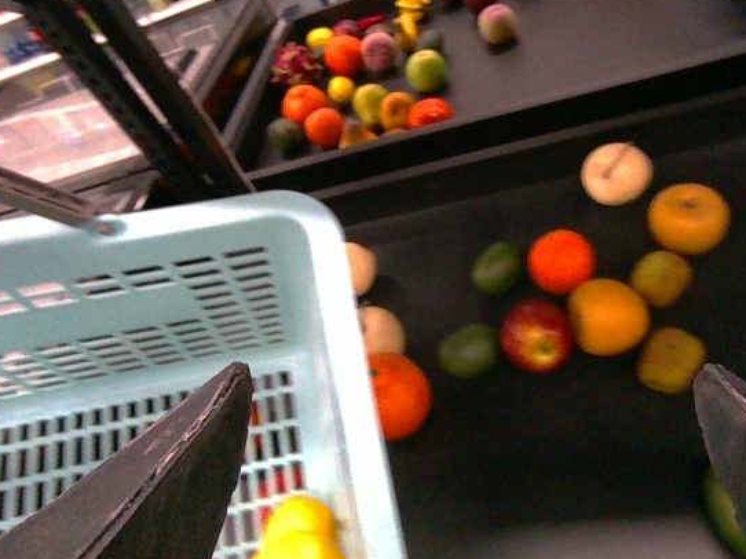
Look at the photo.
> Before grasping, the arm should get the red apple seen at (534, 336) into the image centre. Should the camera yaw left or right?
right
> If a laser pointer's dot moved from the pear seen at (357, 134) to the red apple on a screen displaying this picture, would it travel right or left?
right
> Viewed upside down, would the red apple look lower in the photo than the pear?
no
